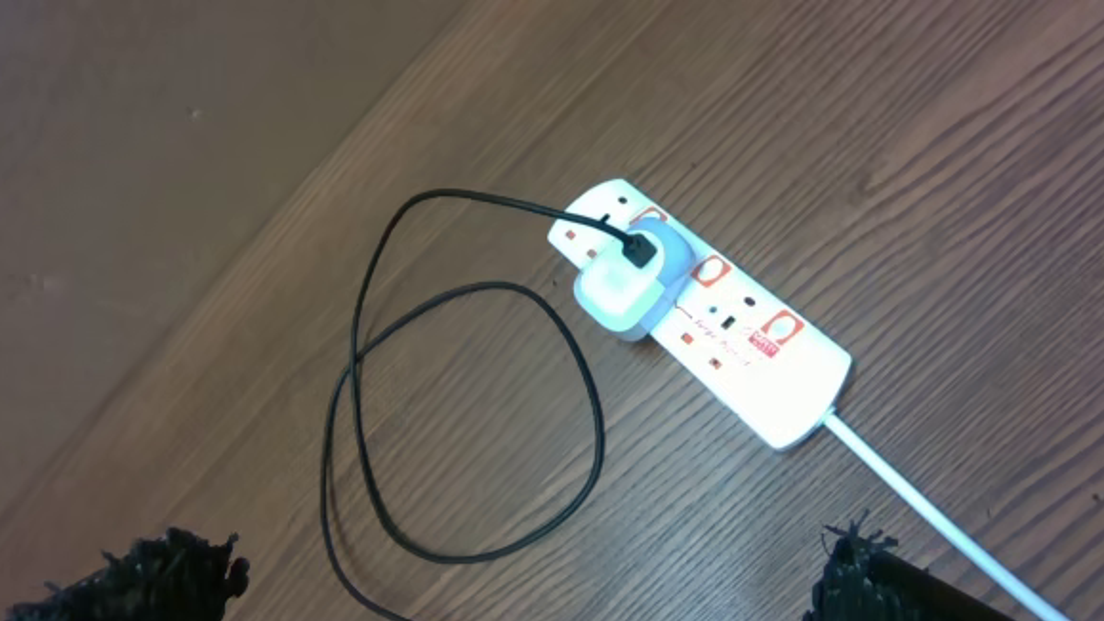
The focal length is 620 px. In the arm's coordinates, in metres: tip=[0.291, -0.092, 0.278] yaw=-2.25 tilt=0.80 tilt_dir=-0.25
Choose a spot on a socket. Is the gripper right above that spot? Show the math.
Socket: pixel (714, 324)
Spot straight below the gripper: (730, 535)
Error right in the image ≈ 0.003 m
Error up in the image ≈ 0.118 m
Image right, in the arm's axes = (cos(yaw), sin(yaw)) = (cos(-2.25), sin(-2.25)) = (-0.628, -0.778)
Image up, in the arm's axes = (-sin(yaw), cos(yaw)) = (0.778, -0.628)
Move = error right × image right + error up × image up = 0.003 × (-0.628, -0.778) + 0.118 × (0.778, -0.628) = (0.090, -0.076) m
New position = tip + move = (0.291, -0.092) + (0.090, -0.076) = (0.381, -0.168) m
Length of the move = √(0.090² + (-0.076)²) = 0.118 m
Lined up (within 0.02 m)? 0.118 ≥ 0.02, so no
